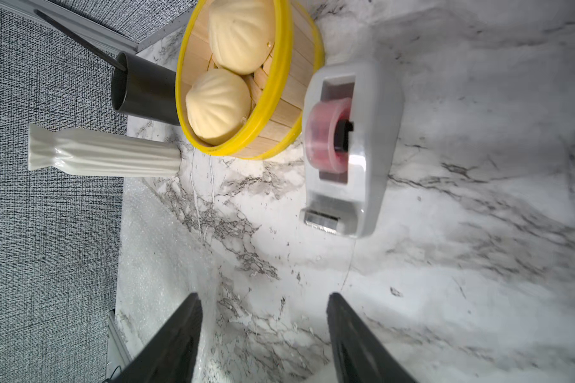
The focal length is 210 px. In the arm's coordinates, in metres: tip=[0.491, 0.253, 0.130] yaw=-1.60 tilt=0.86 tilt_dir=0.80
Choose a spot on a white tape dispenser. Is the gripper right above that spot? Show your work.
White tape dispenser: at (354, 100)
Spot straight below the gripper: (353, 259)
Gap right in the picture ≈ 0.021 m
Gap up in the picture ≈ 0.103 m
Picture right, in the arm's axes = (cos(yaw), sin(yaw)) = (cos(-1.60), sin(-1.60)) = (-0.029, -1.000)
Picture up, in the arm's axes = (-sin(yaw), cos(yaw)) = (1.000, -0.029)
Move = gap right * picture right + gap up * picture up = 0.021 * (-0.029, -1.000) + 0.103 * (1.000, -0.029) = (0.102, -0.024) m
Goal = tip + move = (0.491, 0.253) + (0.102, -0.024) = (0.593, 0.229) m
Distance to move = sqrt(0.102^2 + (-0.024)^2) = 0.105 m
Lined up (within 0.02 m)? 0.105 >= 0.02, so no
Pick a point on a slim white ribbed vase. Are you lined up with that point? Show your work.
Slim white ribbed vase: at (84, 152)
Spot straight below the gripper: (353, 259)
Gap right in the picture ≈ -0.292 m
Gap up in the picture ≈ 0.103 m
Picture right, in the arm's axes = (cos(yaw), sin(yaw)) = (cos(-1.60), sin(-1.60)) = (-0.029, -1.000)
Picture up, in the arm's axes = (-sin(yaw), cos(yaw)) = (1.000, -0.029)
Move = gap right * picture right + gap up * picture up = -0.292 * (-0.029, -1.000) + 0.103 * (1.000, -0.029) = (0.111, 0.289) m
Goal = tip + move = (0.491, 0.253) + (0.111, 0.289) = (0.602, 0.542) m
Distance to move = sqrt(0.111^2 + 0.289^2) = 0.310 m
Lined up (within 0.02 m)? 0.310 >= 0.02, so no
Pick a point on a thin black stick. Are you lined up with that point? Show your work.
Thin black stick: at (118, 65)
Spot straight below the gripper: (353, 259)
Gap right in the picture ≈ -0.241 m
Gap up in the picture ≈ 0.200 m
Picture right, in the arm's axes = (cos(yaw), sin(yaw)) = (cos(-1.60), sin(-1.60)) = (-0.029, -1.000)
Picture up, in the arm's axes = (-sin(yaw), cos(yaw)) = (1.000, -0.029)
Move = gap right * picture right + gap up * picture up = -0.241 * (-0.029, -1.000) + 0.200 * (1.000, -0.029) = (0.207, 0.235) m
Goal = tip + move = (0.491, 0.253) + (0.207, 0.235) = (0.698, 0.488) m
Distance to move = sqrt(0.207^2 + 0.235^2) = 0.313 m
Lined up (within 0.02 m)? 0.313 >= 0.02, so no
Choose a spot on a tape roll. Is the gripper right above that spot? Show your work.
Tape roll: at (328, 160)
Spot straight below the gripper: (353, 259)
Gap right in the picture ≈ 0.005 m, ignoring height (the point only appears left of the landing spot because of the viewpoint)
Gap up in the picture ≈ 0.069 m
Picture right, in the arm's axes = (cos(yaw), sin(yaw)) = (cos(-1.60), sin(-1.60)) = (-0.029, -1.000)
Picture up, in the arm's axes = (-sin(yaw), cos(yaw)) = (1.000, -0.029)
Move = gap right * picture right + gap up * picture up = 0.005 * (-0.029, -1.000) + 0.069 * (1.000, -0.029) = (0.069, -0.007) m
Goal = tip + move = (0.491, 0.253) + (0.069, -0.007) = (0.560, 0.246) m
Distance to move = sqrt(0.069^2 + (-0.007)^2) = 0.069 m
Lined up (within 0.02 m)? 0.069 >= 0.02, so no
